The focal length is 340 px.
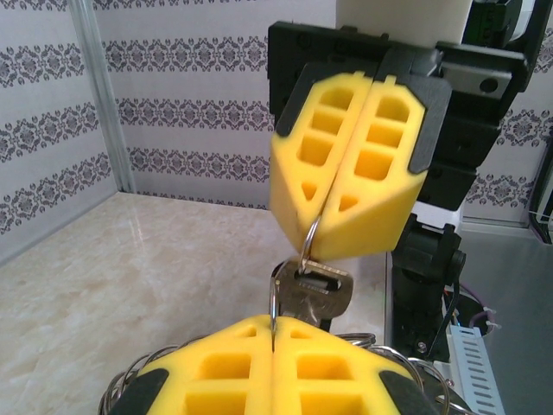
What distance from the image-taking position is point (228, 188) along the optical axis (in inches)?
35.80

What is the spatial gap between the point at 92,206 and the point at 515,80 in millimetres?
960

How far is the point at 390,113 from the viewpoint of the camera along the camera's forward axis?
11.9 cm

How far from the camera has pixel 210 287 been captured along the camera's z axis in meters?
0.579

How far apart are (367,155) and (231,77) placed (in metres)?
0.729

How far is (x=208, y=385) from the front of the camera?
0.061 metres

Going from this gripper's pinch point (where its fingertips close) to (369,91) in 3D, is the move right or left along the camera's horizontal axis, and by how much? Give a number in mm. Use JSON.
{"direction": "right", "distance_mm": 34}

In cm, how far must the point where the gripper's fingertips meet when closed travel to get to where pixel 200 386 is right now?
3.6

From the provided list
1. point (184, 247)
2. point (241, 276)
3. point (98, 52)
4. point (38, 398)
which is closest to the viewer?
point (38, 398)

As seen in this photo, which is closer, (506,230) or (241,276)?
(241,276)

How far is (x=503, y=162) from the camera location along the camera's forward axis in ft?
2.215

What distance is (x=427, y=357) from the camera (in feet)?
1.433

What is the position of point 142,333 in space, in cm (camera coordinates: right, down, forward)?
(-18.8, 17.9, 49.4)

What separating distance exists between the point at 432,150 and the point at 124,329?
51.4 cm

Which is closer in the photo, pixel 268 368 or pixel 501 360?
pixel 268 368

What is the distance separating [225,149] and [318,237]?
31.01 inches

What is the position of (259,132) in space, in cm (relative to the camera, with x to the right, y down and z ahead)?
(-2.7, -19.0, 83.4)

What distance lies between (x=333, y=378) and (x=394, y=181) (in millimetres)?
58

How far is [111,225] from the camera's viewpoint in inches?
30.55

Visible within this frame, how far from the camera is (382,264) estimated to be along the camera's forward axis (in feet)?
2.032

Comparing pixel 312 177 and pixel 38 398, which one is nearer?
pixel 312 177

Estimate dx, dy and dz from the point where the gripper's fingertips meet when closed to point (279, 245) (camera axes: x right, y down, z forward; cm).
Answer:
(1.7, 3.7, 58.9)

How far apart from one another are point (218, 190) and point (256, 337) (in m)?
0.860

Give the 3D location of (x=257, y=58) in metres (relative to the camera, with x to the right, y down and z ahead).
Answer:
(-0.030, -0.328, 0.731)

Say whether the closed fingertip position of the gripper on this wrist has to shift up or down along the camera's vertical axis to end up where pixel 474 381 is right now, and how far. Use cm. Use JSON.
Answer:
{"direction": "down", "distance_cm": 17.4}

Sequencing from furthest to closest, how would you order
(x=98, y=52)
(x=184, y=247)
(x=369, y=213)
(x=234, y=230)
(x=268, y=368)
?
(x=98, y=52) > (x=234, y=230) > (x=184, y=247) > (x=369, y=213) > (x=268, y=368)

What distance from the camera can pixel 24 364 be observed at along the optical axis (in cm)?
45.3
